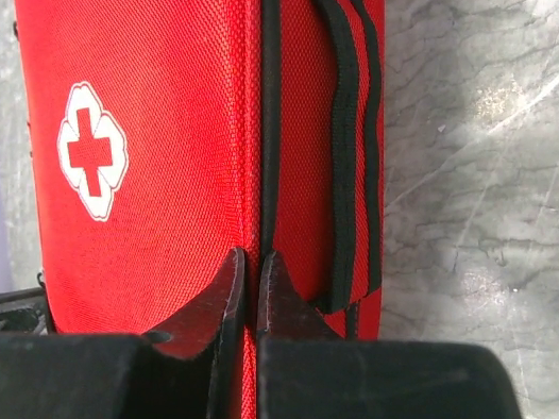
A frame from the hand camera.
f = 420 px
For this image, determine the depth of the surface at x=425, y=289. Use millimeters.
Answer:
Approximately 196 mm.
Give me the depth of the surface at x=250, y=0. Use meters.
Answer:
Approximately 0.122 m.
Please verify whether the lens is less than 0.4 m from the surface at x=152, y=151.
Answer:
Yes.
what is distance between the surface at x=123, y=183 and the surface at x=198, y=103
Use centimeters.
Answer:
Approximately 6.3 cm.
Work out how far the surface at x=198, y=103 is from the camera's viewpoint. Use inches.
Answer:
Approximately 5.6 in.
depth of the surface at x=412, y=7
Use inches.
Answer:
Approximately 7.3 in.
